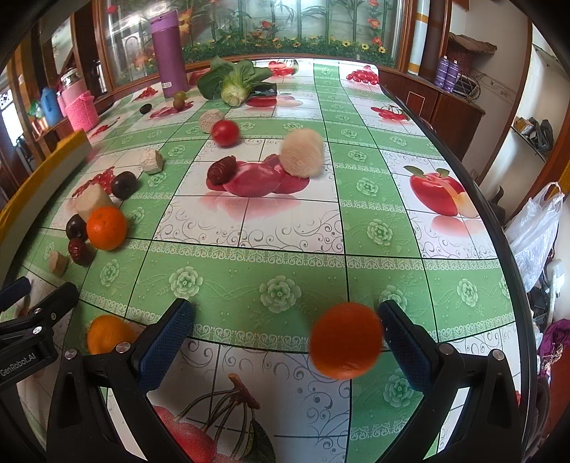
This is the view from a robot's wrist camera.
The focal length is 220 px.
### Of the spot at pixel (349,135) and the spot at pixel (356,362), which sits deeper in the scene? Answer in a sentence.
In this photo, of the spot at pixel (349,135) and the spot at pixel (356,362), the more distant one is the spot at pixel (349,135).

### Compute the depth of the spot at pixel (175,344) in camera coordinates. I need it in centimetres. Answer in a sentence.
Along the camera's viewing axis, the spot at pixel (175,344) is 8 centimetres out.

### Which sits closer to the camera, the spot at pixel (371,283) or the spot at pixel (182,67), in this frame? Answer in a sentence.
Looking at the spot at pixel (371,283) and the spot at pixel (182,67), the camera sits closer to the spot at pixel (371,283).

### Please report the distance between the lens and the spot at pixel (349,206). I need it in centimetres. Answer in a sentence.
The depth of the spot at pixel (349,206) is 16 centimetres.

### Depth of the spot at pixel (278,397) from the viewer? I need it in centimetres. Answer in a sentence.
From the look of it, the spot at pixel (278,397) is 8 centimetres from the camera.

